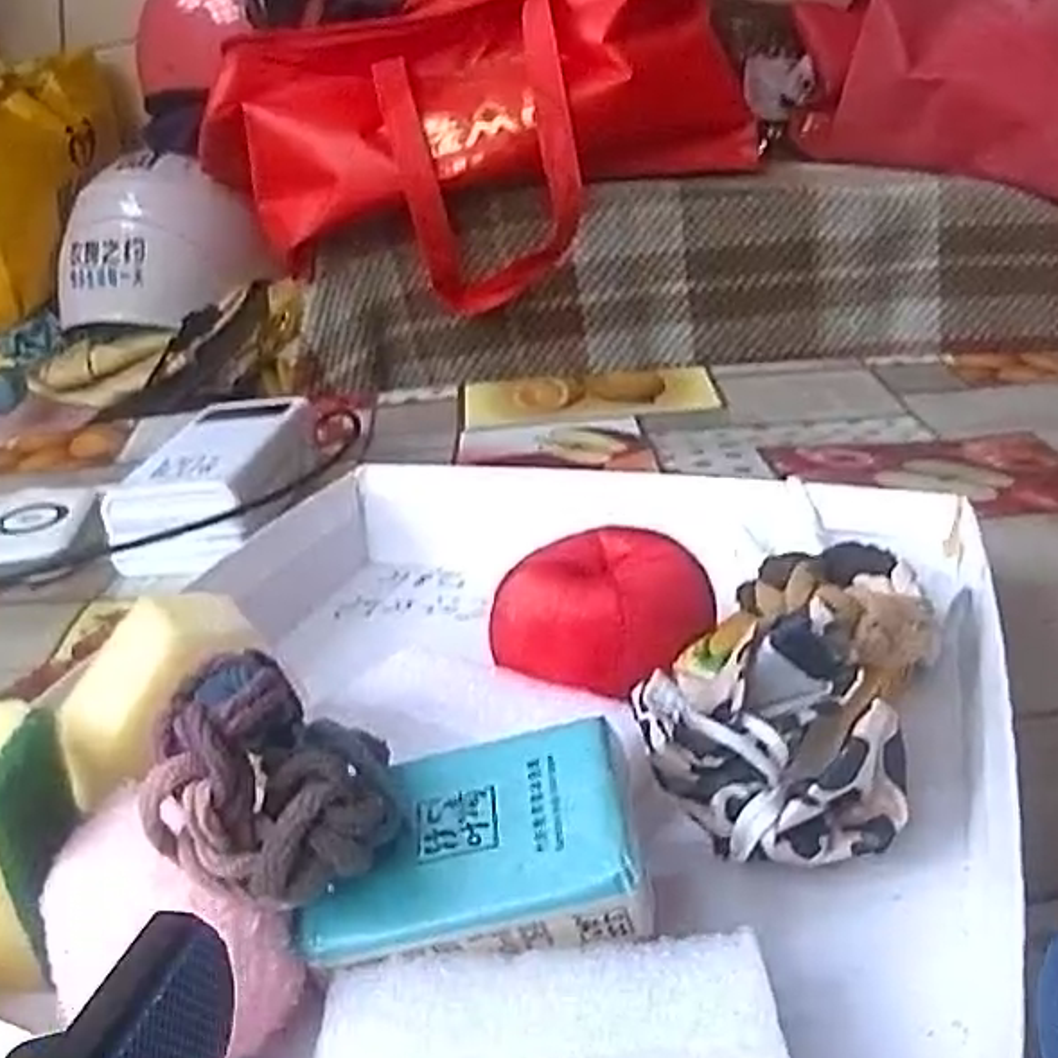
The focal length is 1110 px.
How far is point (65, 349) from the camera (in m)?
0.84
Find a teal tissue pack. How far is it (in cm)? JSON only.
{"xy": [480, 845], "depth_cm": 22.3}
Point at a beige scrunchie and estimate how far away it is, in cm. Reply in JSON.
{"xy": [839, 593], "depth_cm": 29.6}
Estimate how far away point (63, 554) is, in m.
0.46
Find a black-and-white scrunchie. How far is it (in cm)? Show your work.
Position in the image: (773, 755)
Endpoints: (644, 680), (902, 717)
Apparent size = √((902 - 644)² + (717 - 680)²) = 261 px
Actual size ≈ 6.3 cm
Depth = focal length · actual size / apparent size = 1110 · 6.3 / 261 = 26.8 cm
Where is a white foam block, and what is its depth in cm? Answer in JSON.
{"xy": [561, 1053], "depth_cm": 19.2}
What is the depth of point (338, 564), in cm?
43.7
